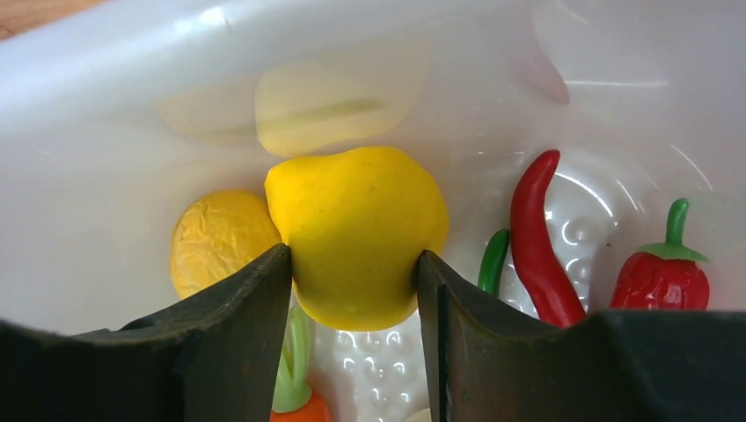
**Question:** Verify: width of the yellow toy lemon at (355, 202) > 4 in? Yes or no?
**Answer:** no

